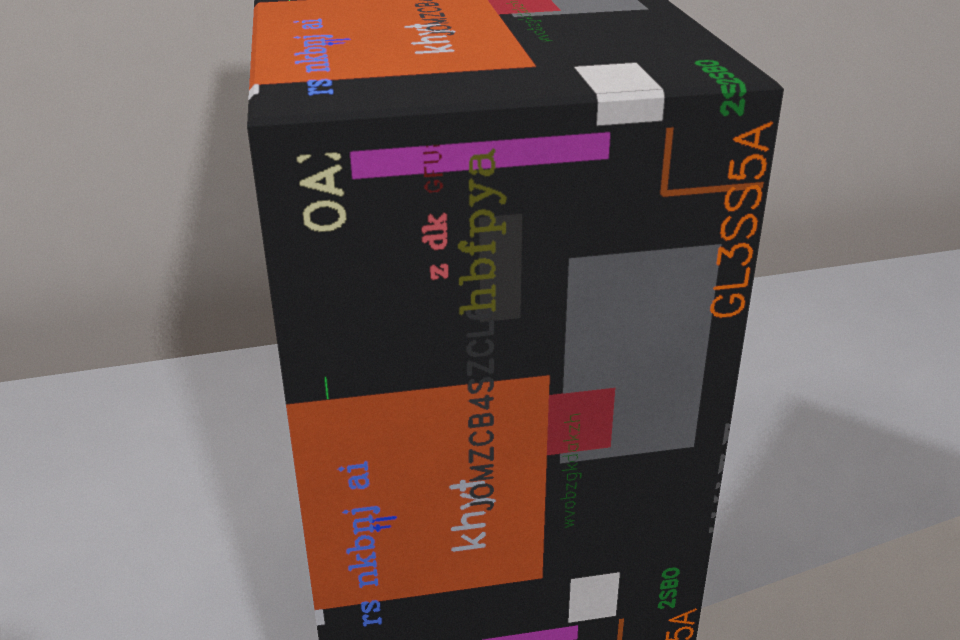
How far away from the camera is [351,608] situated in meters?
0.163

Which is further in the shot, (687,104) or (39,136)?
(39,136)

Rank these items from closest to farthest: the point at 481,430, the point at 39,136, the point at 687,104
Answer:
1. the point at 687,104
2. the point at 481,430
3. the point at 39,136

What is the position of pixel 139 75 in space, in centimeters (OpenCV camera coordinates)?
(-14.0, -10.0, 40.7)

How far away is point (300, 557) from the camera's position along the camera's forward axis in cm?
33.1

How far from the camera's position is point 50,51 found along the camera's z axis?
39.3 centimetres

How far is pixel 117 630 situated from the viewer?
0.306m

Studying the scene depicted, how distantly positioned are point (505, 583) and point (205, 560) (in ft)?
0.635

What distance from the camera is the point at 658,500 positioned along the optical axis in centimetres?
16.2

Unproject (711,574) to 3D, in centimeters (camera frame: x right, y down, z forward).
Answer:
(7.6, 8.3, 32.3)

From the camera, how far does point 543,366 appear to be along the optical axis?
0.144 metres

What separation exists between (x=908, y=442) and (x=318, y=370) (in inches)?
12.15

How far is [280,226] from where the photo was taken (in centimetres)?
12.5

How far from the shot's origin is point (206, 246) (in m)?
0.453

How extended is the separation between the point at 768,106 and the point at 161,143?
345 mm

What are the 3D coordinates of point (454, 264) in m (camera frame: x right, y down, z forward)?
(-0.003, -0.007, 0.132)

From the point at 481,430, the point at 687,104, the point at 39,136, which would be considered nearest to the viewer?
the point at 687,104

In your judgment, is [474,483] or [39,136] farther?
[39,136]

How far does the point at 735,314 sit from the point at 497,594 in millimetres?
63

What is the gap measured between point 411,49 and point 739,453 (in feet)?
0.896

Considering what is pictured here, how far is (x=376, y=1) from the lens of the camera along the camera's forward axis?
163 mm

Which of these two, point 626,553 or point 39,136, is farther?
point 39,136
